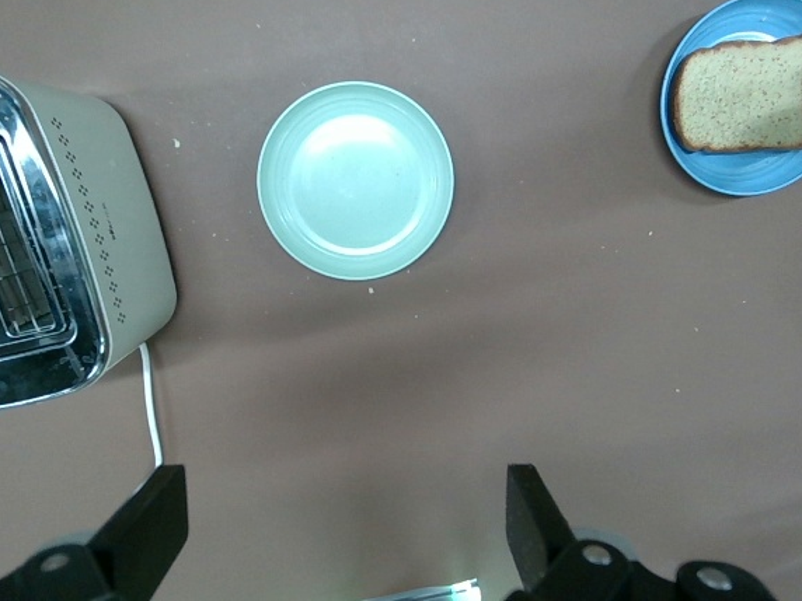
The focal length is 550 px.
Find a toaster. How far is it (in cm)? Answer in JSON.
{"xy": [37, 180], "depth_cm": 38.6}
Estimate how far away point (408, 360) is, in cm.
61.5
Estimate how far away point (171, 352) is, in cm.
60.2
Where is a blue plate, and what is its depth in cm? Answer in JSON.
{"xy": [763, 16], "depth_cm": 55.3}
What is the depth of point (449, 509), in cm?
65.4
